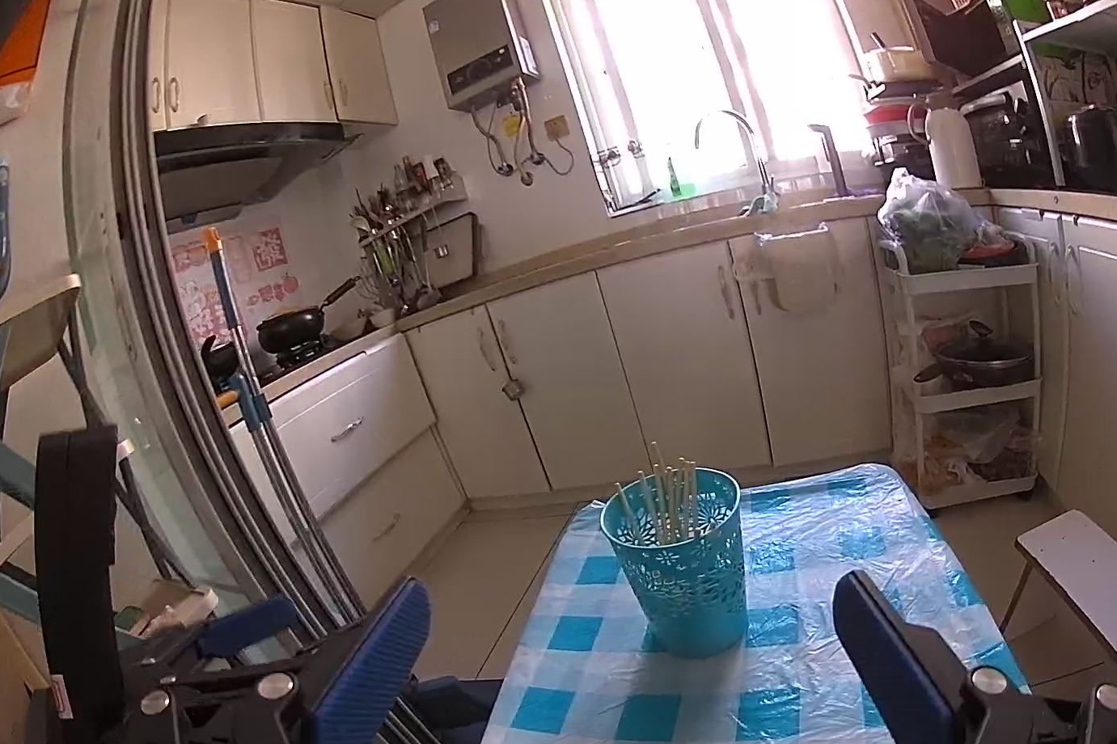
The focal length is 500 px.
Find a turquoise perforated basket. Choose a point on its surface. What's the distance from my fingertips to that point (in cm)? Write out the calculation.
Where the fingertips would meet: at (636, 578), depth ≈ 12.9 cm
Turquoise perforated basket: at (687, 573), depth ≈ 40.9 cm
Forward = object depth − fingertip depth = 40.9 − 12.9 = 28.0 cm
Right of the fingertips ≈ 4.6 cm
Down from the fingertips ≈ 7.5 cm
Total distance = √(forward² + right² + down²) = √(28.0² + 4.6² + 7.5²) = 29.3 cm
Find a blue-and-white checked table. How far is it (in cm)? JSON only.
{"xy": [713, 733], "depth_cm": 37.5}
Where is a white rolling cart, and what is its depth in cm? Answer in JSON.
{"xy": [980, 397], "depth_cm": 93.6}
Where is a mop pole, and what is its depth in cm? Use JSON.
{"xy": [252, 402], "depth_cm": 54.9}
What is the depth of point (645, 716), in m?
0.414
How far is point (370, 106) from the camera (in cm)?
150.3
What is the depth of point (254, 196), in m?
1.329
